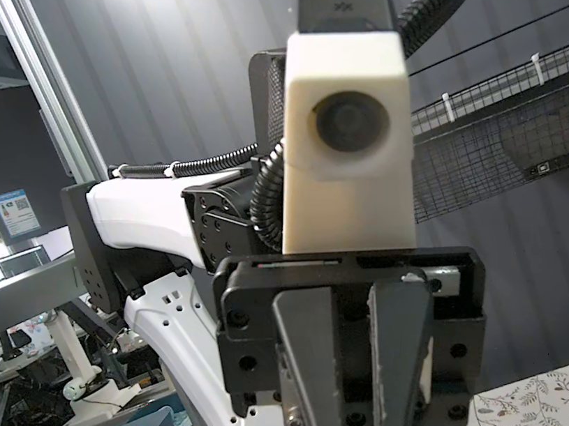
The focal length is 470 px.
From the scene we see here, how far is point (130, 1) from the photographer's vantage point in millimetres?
757

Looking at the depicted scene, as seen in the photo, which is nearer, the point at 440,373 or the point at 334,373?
the point at 334,373

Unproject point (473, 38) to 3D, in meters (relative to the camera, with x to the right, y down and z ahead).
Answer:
(0.261, -0.224, 0.623)

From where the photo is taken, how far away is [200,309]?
48.9 centimetres

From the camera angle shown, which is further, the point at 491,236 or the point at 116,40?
the point at 116,40

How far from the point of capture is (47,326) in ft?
4.405

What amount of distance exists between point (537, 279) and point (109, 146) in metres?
0.680

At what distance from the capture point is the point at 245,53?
718mm

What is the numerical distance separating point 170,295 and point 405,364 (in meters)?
0.388

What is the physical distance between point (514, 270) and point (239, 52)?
0.504 metres

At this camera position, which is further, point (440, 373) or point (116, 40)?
point (116, 40)

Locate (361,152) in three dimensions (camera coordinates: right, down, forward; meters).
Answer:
(0.023, -0.016, 0.136)

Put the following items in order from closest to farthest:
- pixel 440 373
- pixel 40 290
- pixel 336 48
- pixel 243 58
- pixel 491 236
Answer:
pixel 336 48
pixel 440 373
pixel 491 236
pixel 243 58
pixel 40 290

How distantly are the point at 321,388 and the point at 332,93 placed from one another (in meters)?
0.075

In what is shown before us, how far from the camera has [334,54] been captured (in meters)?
0.123

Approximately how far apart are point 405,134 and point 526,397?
570mm

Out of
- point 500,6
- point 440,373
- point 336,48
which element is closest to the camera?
point 336,48

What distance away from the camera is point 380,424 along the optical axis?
0.116m

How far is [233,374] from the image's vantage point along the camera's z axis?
0.184 metres

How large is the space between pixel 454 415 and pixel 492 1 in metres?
0.597

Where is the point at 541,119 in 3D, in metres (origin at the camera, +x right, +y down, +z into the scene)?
(0.349, -0.120, 0.594)

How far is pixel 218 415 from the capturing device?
17.52 inches

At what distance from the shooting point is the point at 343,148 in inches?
5.36
